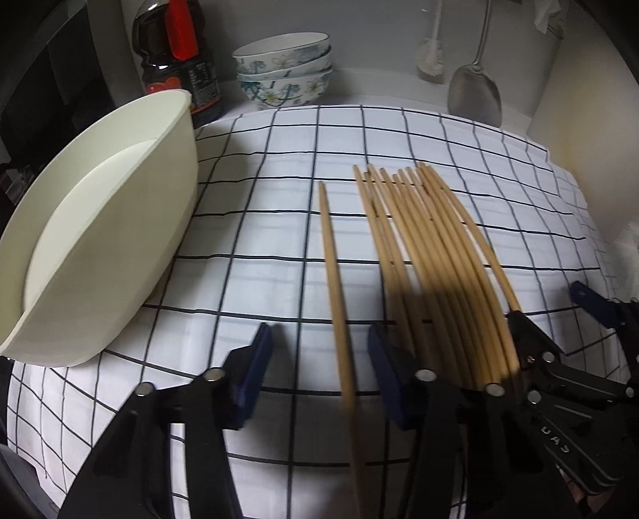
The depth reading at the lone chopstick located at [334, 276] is 5.7 inches.
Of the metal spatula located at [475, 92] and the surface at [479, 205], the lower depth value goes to the surface at [479, 205].
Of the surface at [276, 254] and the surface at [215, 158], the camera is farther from the surface at [215, 158].
